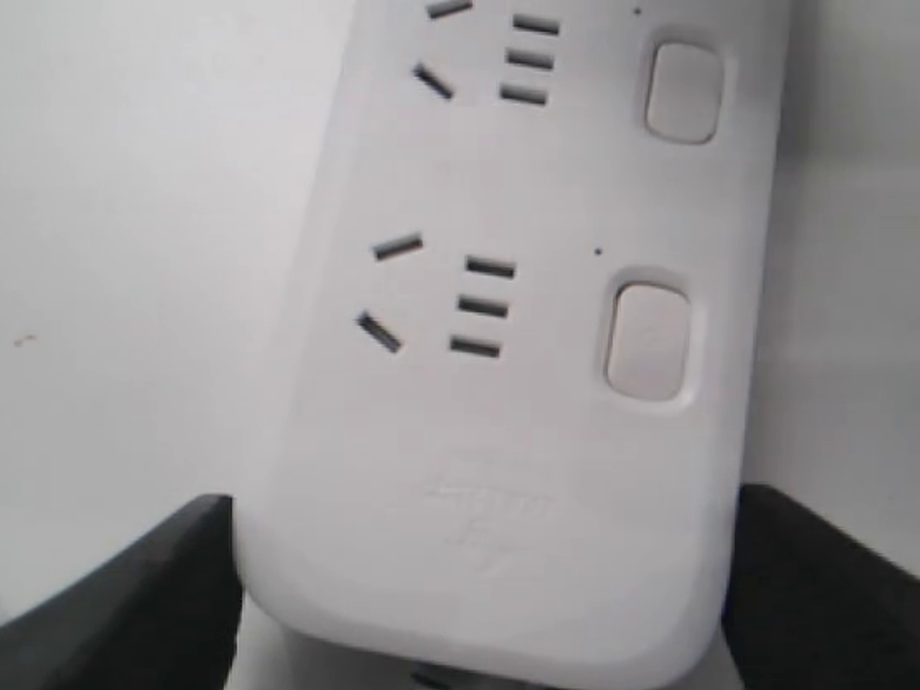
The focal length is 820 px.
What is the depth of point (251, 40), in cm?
16.5
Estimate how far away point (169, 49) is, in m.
0.165
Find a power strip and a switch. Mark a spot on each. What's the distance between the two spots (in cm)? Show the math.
Power strip: at (490, 485), depth: about 10.7 cm
Switch: at (650, 329), depth: about 11.4 cm
Difference in the image plane: about 3.0 cm
Depth difference = 11.4 - 10.7 = 0.7 cm
Straight-line distance = sqrt(difference in the image plane^2 + depth difference^2) = sqrt(3.0^2 + 0.7^2) = 3.1 cm
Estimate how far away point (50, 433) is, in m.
0.146
